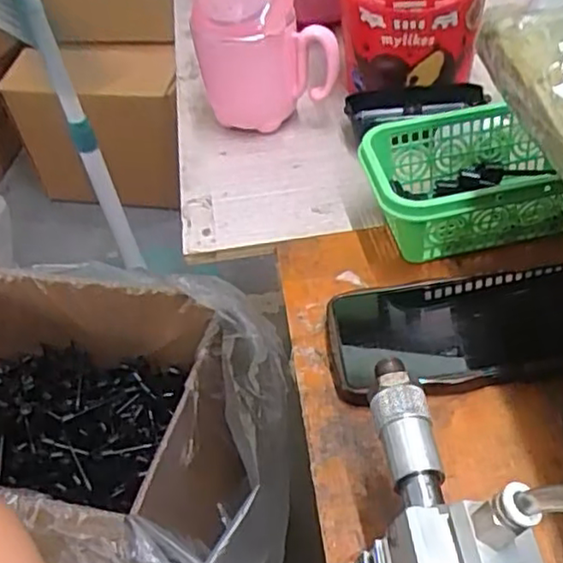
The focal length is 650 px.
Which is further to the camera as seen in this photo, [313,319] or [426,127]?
[426,127]

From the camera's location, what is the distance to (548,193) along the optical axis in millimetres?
387

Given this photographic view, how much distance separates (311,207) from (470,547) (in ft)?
1.07

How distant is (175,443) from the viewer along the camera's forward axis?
0.69m

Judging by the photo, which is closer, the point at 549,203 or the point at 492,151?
the point at 549,203

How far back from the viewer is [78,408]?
0.87m

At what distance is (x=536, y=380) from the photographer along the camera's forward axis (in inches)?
13.48

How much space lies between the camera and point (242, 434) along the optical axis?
0.64m

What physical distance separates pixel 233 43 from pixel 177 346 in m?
0.49

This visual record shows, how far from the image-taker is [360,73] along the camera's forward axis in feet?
1.84

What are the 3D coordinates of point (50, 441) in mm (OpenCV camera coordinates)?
(-294, 208, 845)

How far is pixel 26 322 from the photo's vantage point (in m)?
0.95

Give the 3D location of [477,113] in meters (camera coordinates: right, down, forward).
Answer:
(0.133, -0.111, 0.443)

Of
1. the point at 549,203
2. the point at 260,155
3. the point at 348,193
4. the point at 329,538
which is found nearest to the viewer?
the point at 329,538

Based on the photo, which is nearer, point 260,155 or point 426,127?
point 426,127

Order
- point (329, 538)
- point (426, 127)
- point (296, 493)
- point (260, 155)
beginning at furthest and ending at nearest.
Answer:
point (296, 493)
point (260, 155)
point (426, 127)
point (329, 538)

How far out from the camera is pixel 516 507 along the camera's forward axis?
187 millimetres

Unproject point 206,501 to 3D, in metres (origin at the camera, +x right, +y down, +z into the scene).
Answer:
(-0.082, 0.245, 0.702)

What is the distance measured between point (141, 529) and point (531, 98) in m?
0.51

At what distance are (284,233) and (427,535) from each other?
295mm

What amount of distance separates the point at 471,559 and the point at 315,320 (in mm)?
224

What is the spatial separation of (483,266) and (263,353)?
0.34 m

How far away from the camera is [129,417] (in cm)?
88.0
